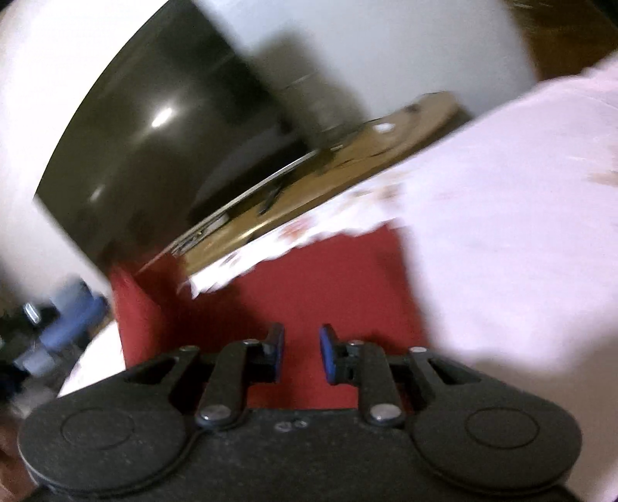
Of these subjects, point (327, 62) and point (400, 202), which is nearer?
point (400, 202)

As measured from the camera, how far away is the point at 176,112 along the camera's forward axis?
72.7 cm

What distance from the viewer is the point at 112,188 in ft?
2.918

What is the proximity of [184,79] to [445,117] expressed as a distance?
75.3 cm

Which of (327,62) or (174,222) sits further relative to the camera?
(174,222)

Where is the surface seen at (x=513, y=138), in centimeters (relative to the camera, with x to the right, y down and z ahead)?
(28.1, -16.3, 27.9)

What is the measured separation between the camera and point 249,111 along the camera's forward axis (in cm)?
73.5

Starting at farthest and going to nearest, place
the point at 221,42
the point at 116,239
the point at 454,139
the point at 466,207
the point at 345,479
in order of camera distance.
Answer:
the point at 116,239, the point at 221,42, the point at 454,139, the point at 466,207, the point at 345,479

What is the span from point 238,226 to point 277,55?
628 millimetres

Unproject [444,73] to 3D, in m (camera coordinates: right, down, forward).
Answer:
(0.527, -0.697, 0.802)

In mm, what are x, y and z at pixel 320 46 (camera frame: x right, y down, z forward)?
(64, -746, 796)

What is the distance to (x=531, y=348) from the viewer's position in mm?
128

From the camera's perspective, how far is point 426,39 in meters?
0.729

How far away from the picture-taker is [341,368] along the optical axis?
100 millimetres

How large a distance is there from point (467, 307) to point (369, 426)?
0.163 m

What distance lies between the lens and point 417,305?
205mm

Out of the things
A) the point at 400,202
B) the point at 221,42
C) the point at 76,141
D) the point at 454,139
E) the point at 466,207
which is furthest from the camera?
the point at 76,141

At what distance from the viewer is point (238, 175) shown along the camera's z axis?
2.842ft

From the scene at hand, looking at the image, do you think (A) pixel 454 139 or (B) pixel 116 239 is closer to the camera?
(A) pixel 454 139

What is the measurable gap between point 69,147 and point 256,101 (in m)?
0.764

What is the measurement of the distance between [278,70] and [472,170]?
0.854 meters

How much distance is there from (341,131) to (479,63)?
0.648 meters

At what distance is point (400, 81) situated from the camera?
85.0 cm
